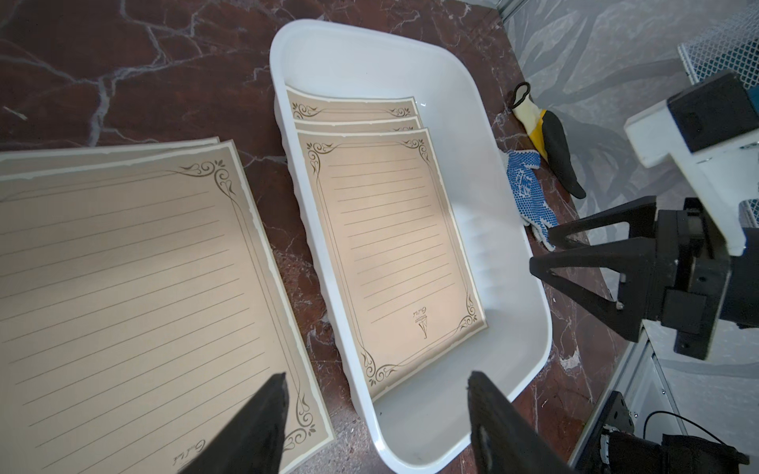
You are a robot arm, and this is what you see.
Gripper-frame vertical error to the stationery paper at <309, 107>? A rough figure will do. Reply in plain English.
The up/down offset of the stationery paper at <309, 107> from the tool axis, in the end effector's frame, is 7 cm up.
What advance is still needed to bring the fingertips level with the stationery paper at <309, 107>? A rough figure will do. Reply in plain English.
Counting only the direction the gripper points, the stationery paper at <309, 107> is ahead of the jaw tips by 24 cm.
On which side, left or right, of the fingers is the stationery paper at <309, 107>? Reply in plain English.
To reach the stationery paper at <309, 107>, the hand has to go left.
